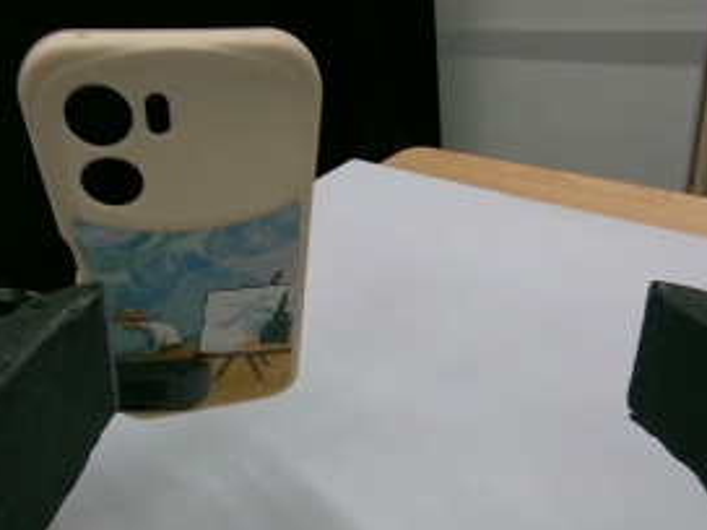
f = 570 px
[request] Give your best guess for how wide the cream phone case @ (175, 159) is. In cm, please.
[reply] 7.9
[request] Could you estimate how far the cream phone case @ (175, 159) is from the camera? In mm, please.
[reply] 167
